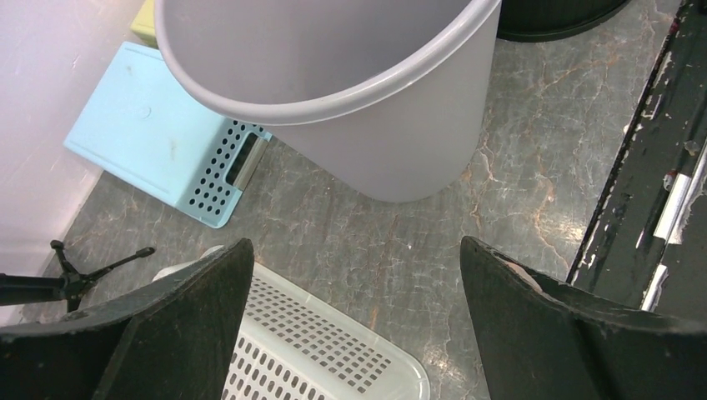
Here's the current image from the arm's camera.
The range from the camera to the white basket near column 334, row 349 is 36cm.
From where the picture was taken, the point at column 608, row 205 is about 37cm away.
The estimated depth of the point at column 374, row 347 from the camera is 39cm.
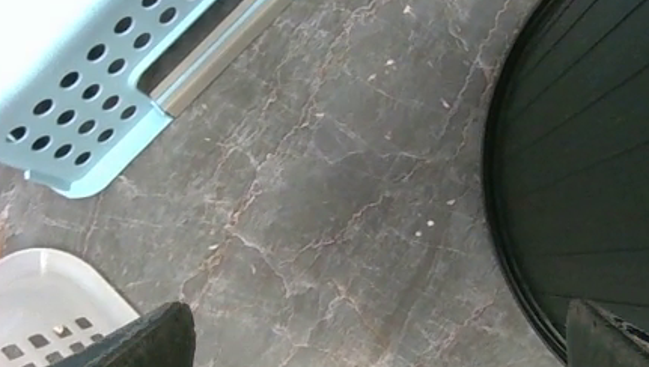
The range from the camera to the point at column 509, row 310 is 29cm.
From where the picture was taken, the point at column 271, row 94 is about 32cm away.
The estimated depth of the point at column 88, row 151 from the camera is 30cm.
